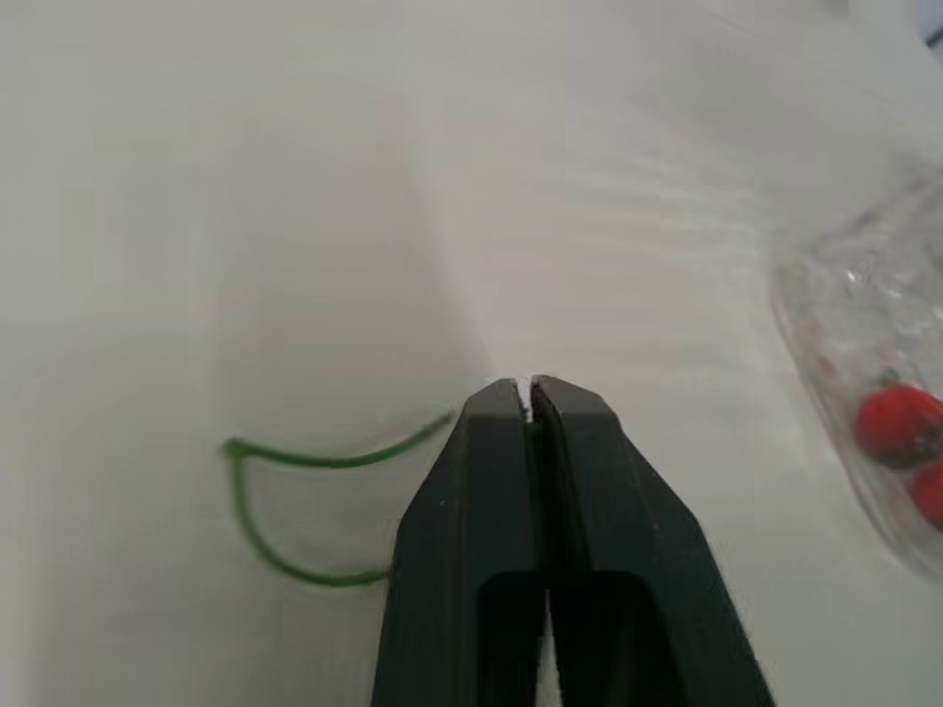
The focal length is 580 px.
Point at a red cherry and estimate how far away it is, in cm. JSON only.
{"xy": [899, 420], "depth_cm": 21.5}
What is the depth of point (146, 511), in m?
0.096
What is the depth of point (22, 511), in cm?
8.8
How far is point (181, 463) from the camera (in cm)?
10.1
